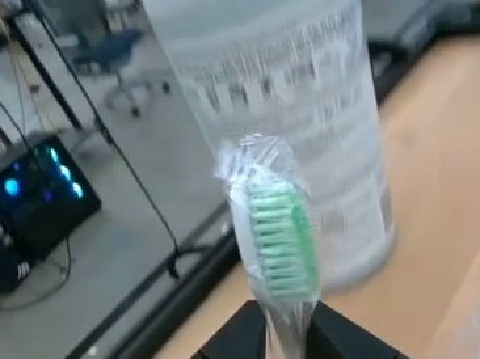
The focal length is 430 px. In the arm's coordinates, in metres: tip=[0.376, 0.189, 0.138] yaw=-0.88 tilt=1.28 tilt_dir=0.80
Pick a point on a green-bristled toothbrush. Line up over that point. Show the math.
Green-bristled toothbrush: at (268, 195)
Spot straight below the gripper: (279, 314)
Error right in the picture: about 0.007 m, ignoring height (the point only appears left of the landing spot because of the viewpoint)
Error up in the picture: about 0.007 m
Picture right, in the arm's axes = (cos(yaw), sin(yaw)) = (cos(-0.88), sin(-0.88)) = (0.637, -0.771)
Picture up, in the arm's axes = (-sin(yaw), cos(yaw)) = (0.771, 0.637)
Move = error right * picture right + error up * picture up = 0.007 * (0.637, -0.771) + 0.007 * (0.771, 0.637) = (0.010, -0.001) m
New position = tip + move = (0.376, 0.189) + (0.010, -0.001) = (0.386, 0.188) m
Length of the move = sqrt(0.010^2 + (-0.001)^2) = 0.010 m
Lined up already (within 0.02 m)? 0.010 < 0.02, so yes
